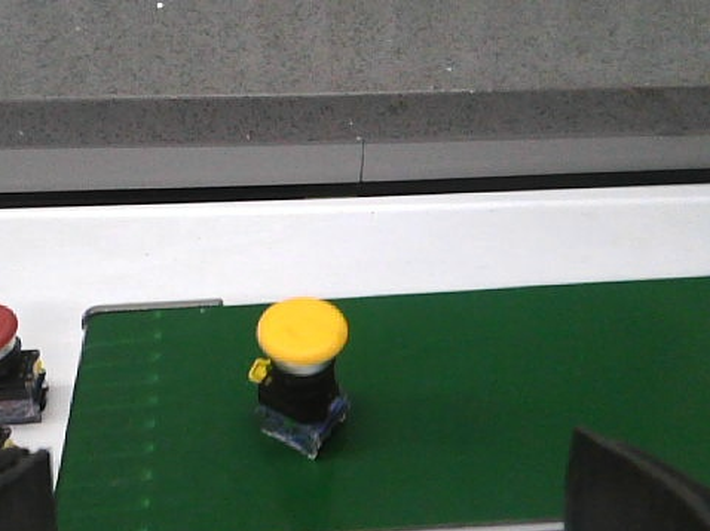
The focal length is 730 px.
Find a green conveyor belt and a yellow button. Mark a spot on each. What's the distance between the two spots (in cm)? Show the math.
Green conveyor belt: at (471, 386), depth: about 37.6 cm
Yellow button: at (302, 332), depth: about 30.5 cm
Offset across the image: about 9.1 cm
Depth offset = 37.6 - 30.5 = 7.1 cm
Total distance = sqrt(offset across the image^2 + depth offset^2) = sqrt(9.1^2 + 7.1^2) = 11.5 cm
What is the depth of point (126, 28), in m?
0.590
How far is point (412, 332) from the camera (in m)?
0.402
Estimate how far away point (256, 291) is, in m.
0.521
